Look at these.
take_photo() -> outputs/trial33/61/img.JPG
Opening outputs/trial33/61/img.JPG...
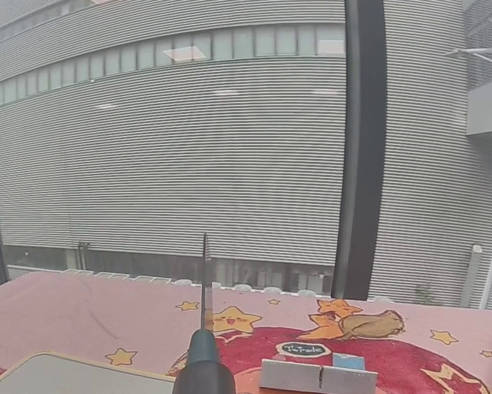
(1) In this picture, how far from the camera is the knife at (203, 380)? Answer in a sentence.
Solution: The camera is 78 millimeters from the knife at (203, 380).
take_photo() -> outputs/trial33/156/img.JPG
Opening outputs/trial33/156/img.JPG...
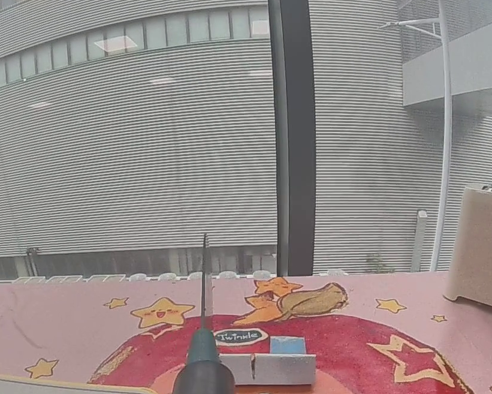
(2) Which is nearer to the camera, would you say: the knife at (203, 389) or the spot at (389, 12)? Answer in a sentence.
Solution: The nearer one is the knife at (203, 389).
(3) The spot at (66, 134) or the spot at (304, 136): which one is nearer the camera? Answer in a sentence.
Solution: The spot at (304, 136) is in front.
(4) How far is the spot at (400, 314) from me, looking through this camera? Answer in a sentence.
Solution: It's about 363 millimeters away.
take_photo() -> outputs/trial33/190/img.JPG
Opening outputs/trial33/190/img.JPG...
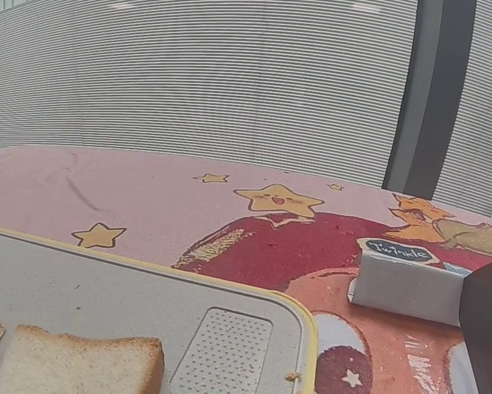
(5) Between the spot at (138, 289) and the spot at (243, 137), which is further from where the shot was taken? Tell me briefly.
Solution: The spot at (243, 137), by depth.
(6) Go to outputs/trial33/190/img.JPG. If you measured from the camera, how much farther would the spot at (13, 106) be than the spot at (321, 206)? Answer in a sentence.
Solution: The spot at (13, 106) is 692 millimeters farther back.
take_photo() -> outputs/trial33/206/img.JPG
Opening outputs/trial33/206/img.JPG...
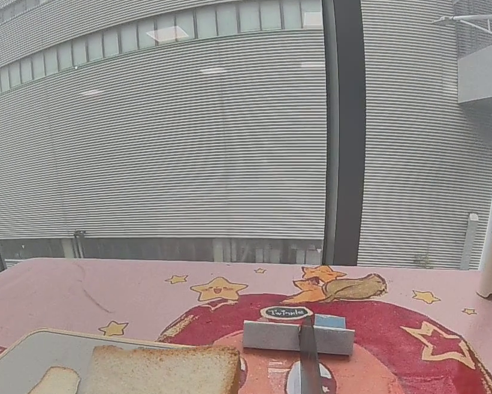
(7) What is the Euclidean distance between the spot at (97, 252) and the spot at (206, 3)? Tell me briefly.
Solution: 929 millimeters
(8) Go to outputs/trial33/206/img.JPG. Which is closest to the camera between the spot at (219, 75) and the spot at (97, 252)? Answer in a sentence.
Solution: The closer one is the spot at (219, 75).
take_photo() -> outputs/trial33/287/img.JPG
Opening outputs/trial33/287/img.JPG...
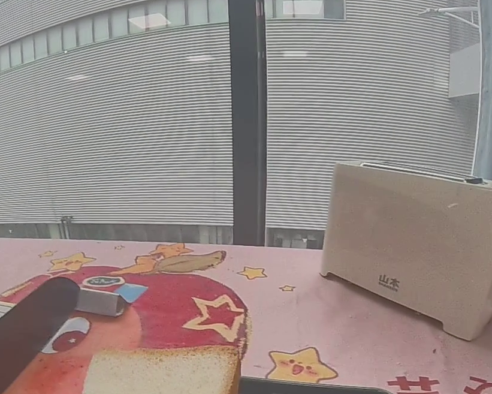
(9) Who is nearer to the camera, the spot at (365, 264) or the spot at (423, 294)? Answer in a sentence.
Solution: The spot at (423, 294) sits closer.
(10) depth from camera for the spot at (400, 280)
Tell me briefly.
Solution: Close to 340 millimeters.
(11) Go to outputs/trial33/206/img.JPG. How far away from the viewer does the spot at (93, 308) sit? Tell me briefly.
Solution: Looks like 386 millimeters.
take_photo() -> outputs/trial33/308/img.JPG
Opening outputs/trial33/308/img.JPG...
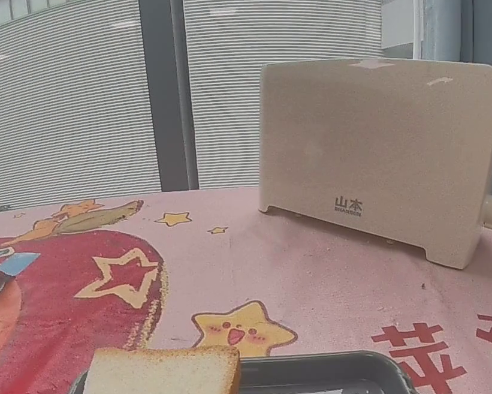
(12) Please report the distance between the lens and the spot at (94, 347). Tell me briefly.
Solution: Around 153 millimeters.
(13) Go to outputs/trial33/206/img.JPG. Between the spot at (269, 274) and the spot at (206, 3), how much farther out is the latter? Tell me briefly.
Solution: Approximately 390 millimeters.
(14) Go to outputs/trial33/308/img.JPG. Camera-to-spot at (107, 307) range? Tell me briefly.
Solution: Estimated at 191 millimeters.
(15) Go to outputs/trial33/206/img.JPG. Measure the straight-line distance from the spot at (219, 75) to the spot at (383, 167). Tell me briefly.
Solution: About 534 millimeters.
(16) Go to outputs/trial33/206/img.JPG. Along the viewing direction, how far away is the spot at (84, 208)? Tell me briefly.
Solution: About 1068 millimeters from the camera.
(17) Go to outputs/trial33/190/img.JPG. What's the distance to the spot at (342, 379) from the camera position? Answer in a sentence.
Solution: That's 110 millimeters.
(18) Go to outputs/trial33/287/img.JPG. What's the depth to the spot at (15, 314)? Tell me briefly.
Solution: 209 millimeters from the camera.
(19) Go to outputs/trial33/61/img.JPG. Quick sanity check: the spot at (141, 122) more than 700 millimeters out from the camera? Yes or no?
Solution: yes
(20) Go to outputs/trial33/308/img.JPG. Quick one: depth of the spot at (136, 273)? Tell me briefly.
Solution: Maybe 235 millimeters.
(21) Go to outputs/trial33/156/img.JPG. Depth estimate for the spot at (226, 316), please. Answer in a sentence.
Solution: That's 369 millimeters.
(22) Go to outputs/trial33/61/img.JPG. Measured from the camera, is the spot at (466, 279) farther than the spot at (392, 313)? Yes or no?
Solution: yes
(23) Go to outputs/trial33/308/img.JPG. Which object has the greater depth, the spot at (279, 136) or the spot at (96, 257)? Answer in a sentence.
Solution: My answer is the spot at (279, 136).
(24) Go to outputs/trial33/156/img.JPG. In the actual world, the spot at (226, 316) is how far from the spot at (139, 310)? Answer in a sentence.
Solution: That's roughly 122 millimeters.
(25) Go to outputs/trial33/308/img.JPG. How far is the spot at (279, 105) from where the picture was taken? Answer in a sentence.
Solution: Its depth is about 314 millimeters.
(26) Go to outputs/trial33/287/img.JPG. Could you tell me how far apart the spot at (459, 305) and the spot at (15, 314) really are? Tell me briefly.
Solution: 434 millimeters or so.
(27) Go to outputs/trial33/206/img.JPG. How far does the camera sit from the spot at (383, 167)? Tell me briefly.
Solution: Depth: 877 millimeters.
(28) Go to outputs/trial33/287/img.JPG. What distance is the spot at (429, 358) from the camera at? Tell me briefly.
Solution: Estimated at 254 millimeters.
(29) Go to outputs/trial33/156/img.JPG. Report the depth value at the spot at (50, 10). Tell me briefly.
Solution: Estimated at 858 millimeters.
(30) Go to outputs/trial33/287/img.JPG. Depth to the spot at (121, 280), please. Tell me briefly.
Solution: Depth: 404 millimeters.
